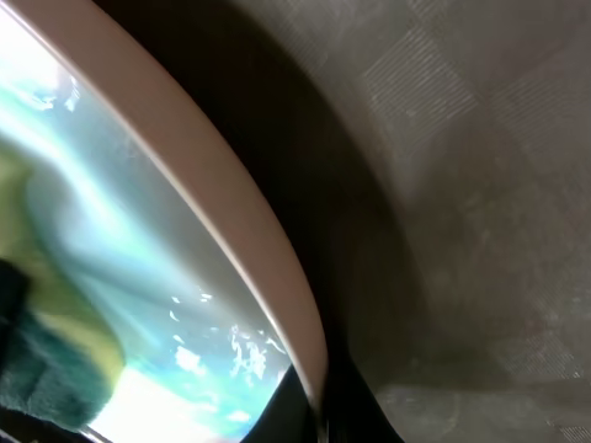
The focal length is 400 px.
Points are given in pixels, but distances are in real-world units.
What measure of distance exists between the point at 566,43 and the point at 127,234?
0.104m

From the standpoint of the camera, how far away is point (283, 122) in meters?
0.068

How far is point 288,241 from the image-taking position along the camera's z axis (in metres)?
0.078

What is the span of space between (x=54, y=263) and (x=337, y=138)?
113 millimetres

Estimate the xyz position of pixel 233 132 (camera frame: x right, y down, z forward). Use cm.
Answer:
(-1.1, -1.7, 7.5)

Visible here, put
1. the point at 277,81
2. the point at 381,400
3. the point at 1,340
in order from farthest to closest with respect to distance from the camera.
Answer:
the point at 1,340
the point at 381,400
the point at 277,81

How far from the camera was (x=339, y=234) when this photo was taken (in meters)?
0.076

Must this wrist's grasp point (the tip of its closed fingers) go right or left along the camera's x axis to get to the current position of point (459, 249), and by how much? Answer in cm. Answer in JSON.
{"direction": "right", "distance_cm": 2.1}

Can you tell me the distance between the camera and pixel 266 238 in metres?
0.073

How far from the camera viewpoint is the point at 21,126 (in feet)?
0.341

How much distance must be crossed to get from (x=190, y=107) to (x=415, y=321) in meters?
0.059

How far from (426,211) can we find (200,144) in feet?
0.129

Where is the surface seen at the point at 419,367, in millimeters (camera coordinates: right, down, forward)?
(27, 32, 86)

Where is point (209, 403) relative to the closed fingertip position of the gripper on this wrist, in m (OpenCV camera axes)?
(-0.036, 0.029, 0.046)

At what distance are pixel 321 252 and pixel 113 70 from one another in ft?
0.158

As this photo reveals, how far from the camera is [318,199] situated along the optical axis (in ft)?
0.241

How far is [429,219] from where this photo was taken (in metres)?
0.064

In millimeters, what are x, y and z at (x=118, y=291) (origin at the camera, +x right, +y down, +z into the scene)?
(-56, 22, 130)

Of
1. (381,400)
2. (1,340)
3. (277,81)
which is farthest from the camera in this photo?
(1,340)

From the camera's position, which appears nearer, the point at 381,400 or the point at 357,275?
the point at 357,275

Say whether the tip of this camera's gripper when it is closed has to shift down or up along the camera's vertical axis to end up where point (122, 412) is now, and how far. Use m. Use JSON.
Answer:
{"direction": "down", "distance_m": 0.043}

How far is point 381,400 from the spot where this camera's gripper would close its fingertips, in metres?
0.019

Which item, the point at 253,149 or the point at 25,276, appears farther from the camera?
the point at 25,276

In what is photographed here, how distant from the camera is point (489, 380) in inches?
3.07

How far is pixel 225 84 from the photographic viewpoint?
70 millimetres

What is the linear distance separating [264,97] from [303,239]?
0.029m
